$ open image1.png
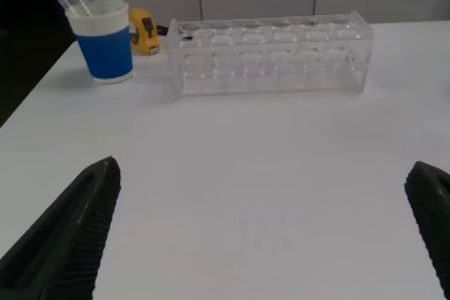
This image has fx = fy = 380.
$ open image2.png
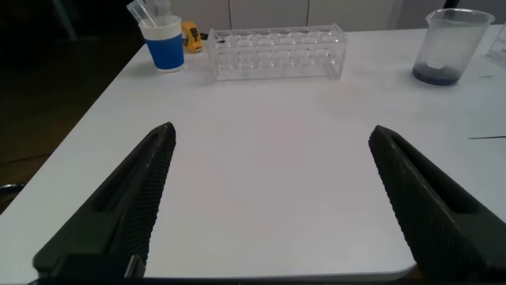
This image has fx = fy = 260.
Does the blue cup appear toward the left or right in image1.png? left
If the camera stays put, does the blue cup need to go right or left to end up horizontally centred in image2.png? right
